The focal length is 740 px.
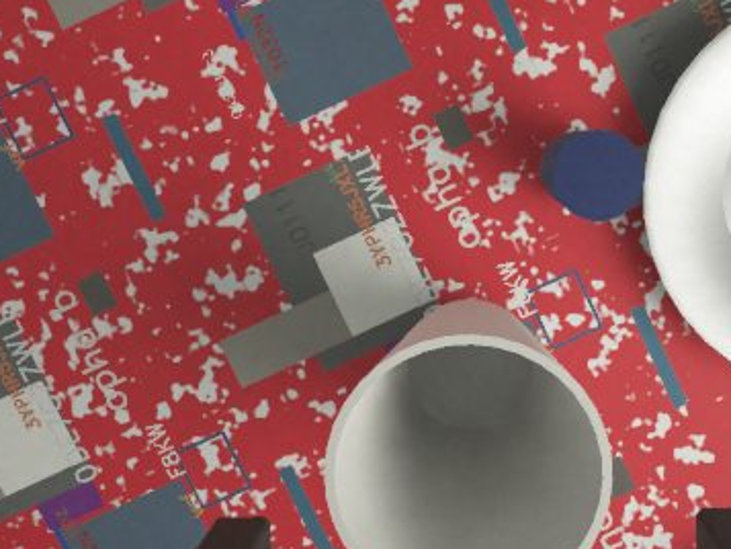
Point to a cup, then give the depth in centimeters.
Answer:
[467, 466], 30.1 centimeters

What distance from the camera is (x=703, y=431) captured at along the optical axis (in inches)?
12.45

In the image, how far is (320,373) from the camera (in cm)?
33.6

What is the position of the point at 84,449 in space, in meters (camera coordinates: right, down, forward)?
(-0.121, 0.075, 0.358)

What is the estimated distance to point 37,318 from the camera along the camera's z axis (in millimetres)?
350

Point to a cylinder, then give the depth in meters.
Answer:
[592,173], 0.252 meters

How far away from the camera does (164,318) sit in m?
0.342

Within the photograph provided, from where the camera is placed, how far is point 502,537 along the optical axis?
25.6 cm

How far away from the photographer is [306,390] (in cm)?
33.9

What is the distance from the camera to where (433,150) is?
0.311m

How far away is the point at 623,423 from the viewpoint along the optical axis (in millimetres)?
321
